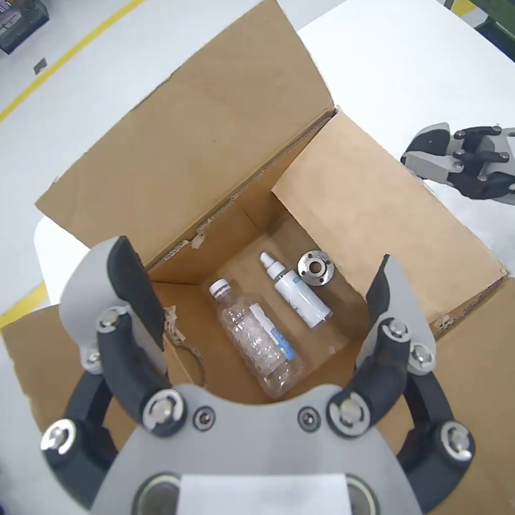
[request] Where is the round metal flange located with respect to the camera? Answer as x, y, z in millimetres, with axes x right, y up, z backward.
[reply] (88, -35, -382)
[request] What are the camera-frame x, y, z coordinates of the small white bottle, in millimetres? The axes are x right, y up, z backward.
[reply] (54, -73, -362)
